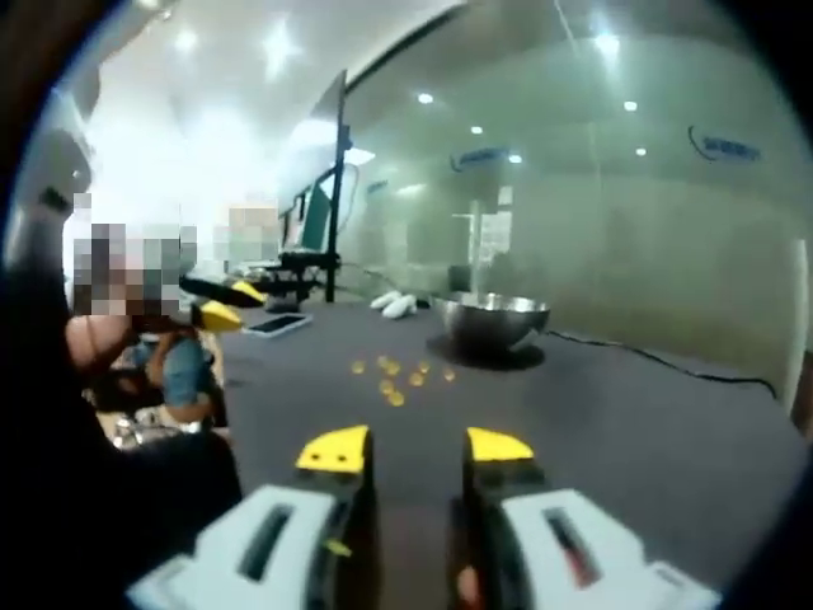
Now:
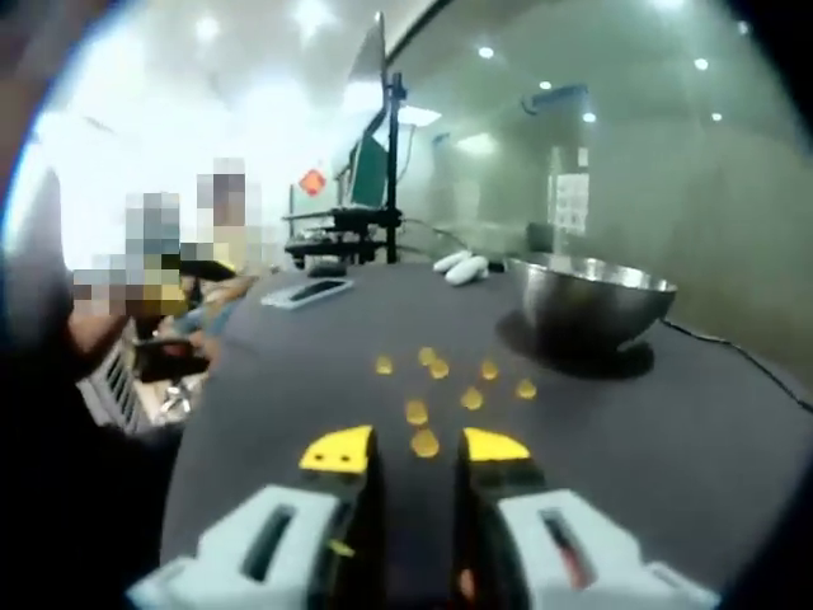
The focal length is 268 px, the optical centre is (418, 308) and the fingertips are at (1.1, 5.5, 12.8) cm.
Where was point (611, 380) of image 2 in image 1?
[510, 371]
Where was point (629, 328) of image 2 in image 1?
[517, 338]
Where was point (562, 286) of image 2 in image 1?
[469, 315]
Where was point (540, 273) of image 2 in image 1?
[454, 307]
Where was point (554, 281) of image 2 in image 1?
[464, 312]
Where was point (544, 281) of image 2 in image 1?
[457, 312]
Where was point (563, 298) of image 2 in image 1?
[468, 320]
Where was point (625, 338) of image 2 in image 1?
[514, 344]
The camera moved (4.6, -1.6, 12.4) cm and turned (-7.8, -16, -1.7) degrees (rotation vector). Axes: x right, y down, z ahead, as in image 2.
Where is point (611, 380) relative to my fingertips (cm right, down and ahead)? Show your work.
Same point in image 1: (510, 371)
Lens distortion: too large to triangulate
Depth ≈ 19.6 cm
Right of the camera ≈ 18.0 cm
Down from the camera ≈ 6.8 cm
From the fingertips = (right, down, depth) − fingertips = (18.0, 6.8, 19.6) − (1.1, 5.5, 12.8) = (16.9, 1.3, 6.8) cm
Is that point where the fingertips would close? no
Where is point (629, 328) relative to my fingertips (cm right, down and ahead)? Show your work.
Same point in image 1: (517, 338)
Lens distortion: too large to triangulate
Depth ≈ 16.9 cm
Right of the camera ≈ 17.3 cm
Down from the camera ≈ 1.7 cm
From the fingertips = (right, down, depth) − fingertips = (17.3, 1.7, 16.9) − (1.1, 5.5, 12.8) = (16.2, -3.8, 4.1) cm
Is that point where the fingertips would close? no
